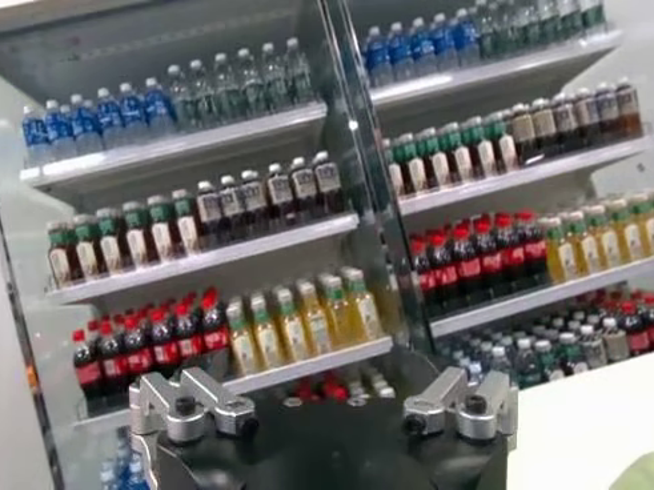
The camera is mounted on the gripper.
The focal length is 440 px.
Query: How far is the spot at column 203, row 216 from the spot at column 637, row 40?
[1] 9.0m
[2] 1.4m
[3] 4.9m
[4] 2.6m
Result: 2
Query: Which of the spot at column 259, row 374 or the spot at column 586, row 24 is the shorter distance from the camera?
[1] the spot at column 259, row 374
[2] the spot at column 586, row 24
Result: 1
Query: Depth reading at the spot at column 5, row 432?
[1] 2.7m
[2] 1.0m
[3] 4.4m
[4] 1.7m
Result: 4
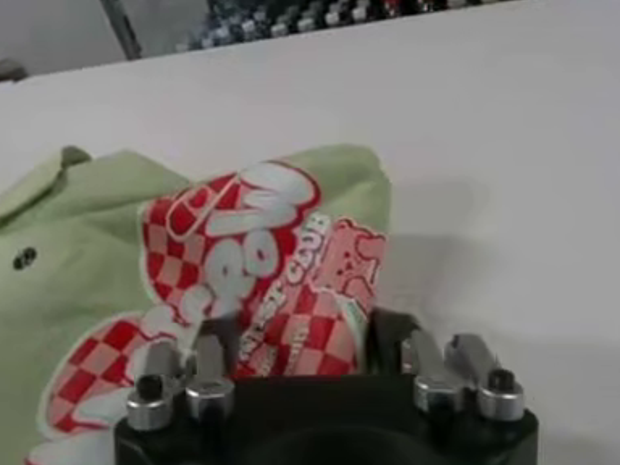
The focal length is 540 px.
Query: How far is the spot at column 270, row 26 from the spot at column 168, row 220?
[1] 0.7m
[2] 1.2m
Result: 2
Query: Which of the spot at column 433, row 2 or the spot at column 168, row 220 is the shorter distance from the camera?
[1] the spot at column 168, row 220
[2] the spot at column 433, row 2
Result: 1
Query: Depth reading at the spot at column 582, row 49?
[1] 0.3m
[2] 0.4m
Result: 2
